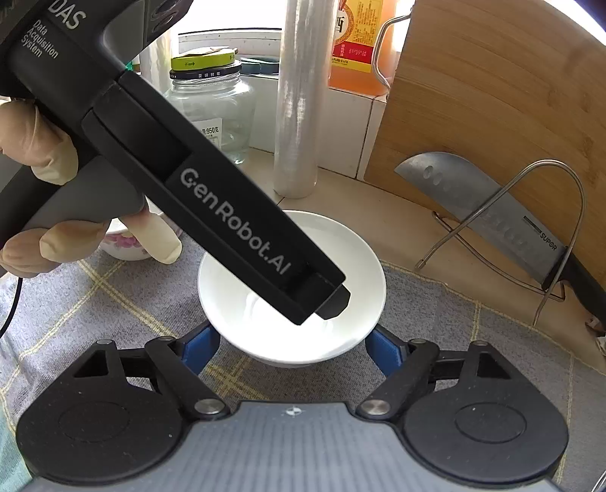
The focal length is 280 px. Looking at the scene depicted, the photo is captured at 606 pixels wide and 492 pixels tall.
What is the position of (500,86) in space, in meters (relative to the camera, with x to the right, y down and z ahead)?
(0.166, -0.139, 0.148)

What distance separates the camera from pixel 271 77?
11.75 inches

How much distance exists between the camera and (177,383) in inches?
2.55

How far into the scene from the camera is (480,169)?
0.604 feet

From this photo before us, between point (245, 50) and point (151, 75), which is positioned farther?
point (245, 50)

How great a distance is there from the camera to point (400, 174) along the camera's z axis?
0.217m

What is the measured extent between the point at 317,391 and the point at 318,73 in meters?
0.248

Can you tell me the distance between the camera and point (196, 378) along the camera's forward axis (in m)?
0.069

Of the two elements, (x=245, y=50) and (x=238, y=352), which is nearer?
(x=238, y=352)

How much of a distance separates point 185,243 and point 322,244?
0.131 m

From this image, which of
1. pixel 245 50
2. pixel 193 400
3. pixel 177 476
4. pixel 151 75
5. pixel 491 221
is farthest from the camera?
pixel 245 50

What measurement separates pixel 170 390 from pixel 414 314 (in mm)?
198

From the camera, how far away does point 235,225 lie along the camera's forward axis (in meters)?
0.065

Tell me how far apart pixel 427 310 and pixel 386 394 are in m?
0.175

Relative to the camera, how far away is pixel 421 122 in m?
0.193

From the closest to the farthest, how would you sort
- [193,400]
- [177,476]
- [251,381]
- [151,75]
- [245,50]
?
[177,476] → [193,400] → [251,381] → [151,75] → [245,50]

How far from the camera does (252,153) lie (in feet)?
1.206

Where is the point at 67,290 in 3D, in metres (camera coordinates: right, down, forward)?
(-0.206, 0.028, 0.195)

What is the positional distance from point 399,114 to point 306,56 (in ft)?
0.301

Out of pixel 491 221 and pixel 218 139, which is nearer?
pixel 491 221

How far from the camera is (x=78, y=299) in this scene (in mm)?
191

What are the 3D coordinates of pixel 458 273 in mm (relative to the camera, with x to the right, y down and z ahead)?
(161, 14, 242)

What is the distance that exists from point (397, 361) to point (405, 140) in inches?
7.14
